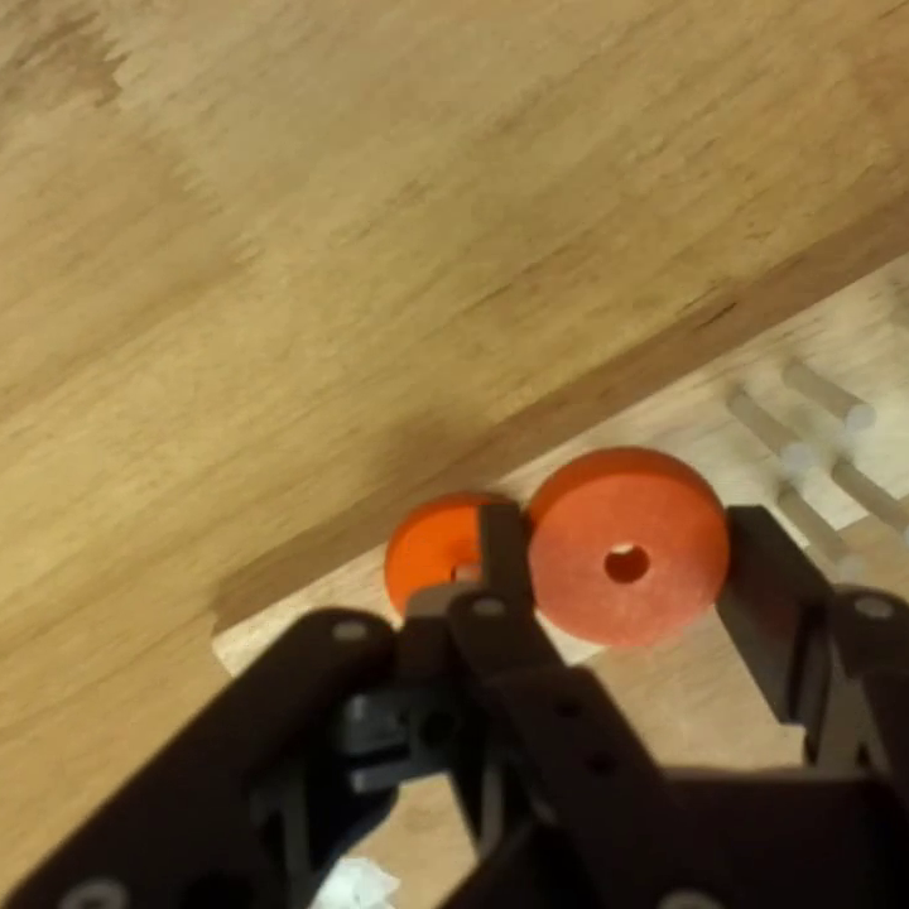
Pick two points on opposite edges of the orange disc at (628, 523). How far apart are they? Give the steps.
Real size: about 3.5 cm
Endpoints: (627, 447), (632, 645)
Size in pixels = sqrt((632 - 627)^2 + (645 - 447)^2) = 198 px
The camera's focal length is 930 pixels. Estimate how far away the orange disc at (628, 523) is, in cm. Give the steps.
Depth = focal length * real size / size in pixels = 930 * 3.5 / 198 = 16.4 cm
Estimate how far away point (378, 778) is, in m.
0.12
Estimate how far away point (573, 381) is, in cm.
22.2
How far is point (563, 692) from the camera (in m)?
0.10
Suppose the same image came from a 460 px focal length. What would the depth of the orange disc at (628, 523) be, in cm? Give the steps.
Depth = focal length * real size / size in pixels = 460 * 3.5 / 198 = 8.1 cm
